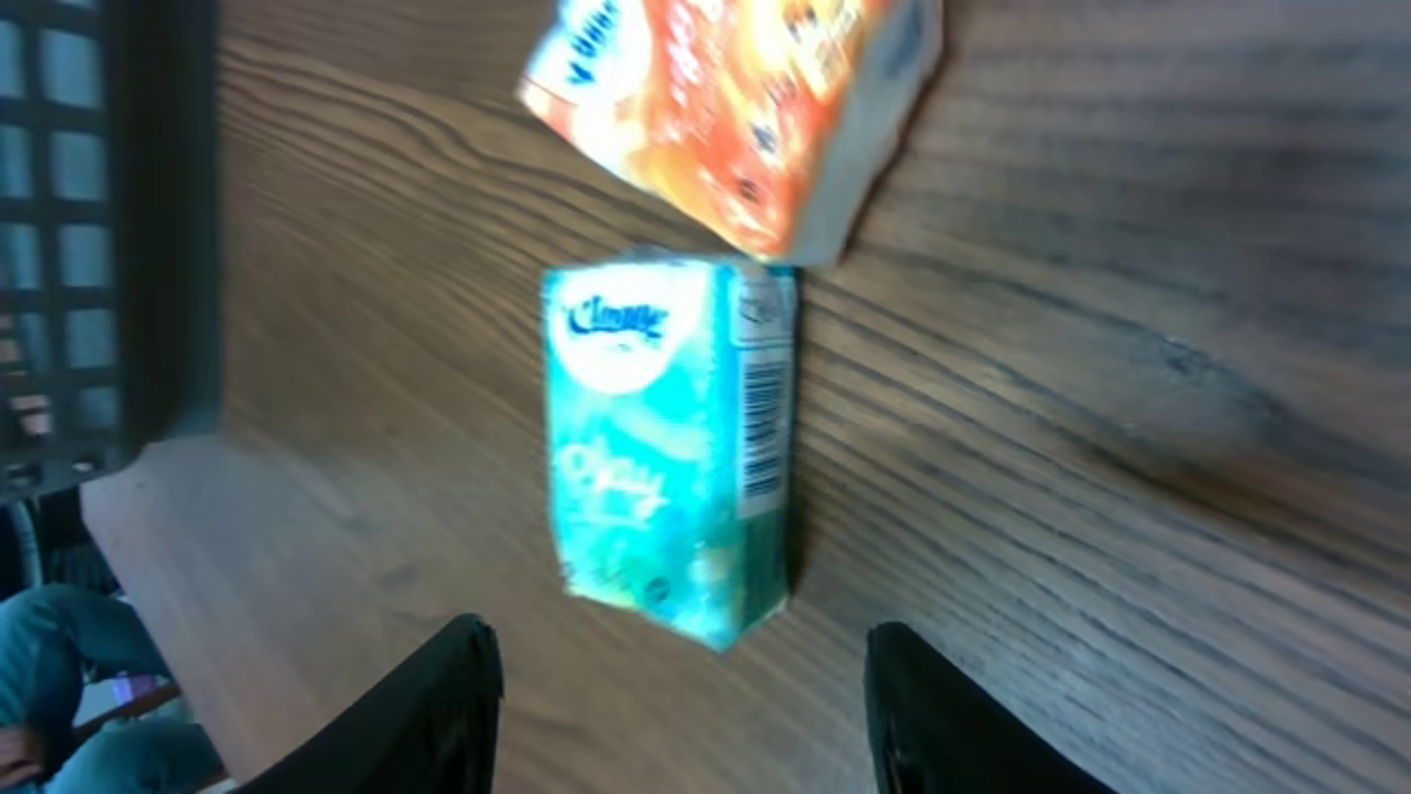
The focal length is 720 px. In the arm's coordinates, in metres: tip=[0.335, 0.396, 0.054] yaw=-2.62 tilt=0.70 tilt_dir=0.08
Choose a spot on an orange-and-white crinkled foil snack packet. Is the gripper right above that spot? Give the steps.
Orange-and-white crinkled foil snack packet: pixel (733, 100)
Going straight down, the gripper lands at: (880, 535)
Gap right in the picture ≈ -0.015 m
Gap up in the picture ≈ 0.078 m
Picture right, in the arm's axes = (cos(yaw), sin(yaw)) = (cos(-2.62), sin(-2.62)) = (-0.867, -0.498)
Picture up, in the arm's axes = (-sin(yaw), cos(yaw)) = (0.498, -0.867)
Move = gap right · picture right + gap up · picture up = -0.015 · (-0.867, -0.498) + 0.078 · (0.498, -0.867) = (0.052, -0.060) m
Goal = tip + move = (0.335, 0.396) + (0.052, -0.060) = (0.387, 0.336) m
Length of the move = √(0.052² + (-0.060)²) = 0.079 m
Lined up (within 0.02 m)? 0.079 ≥ 0.02, so no
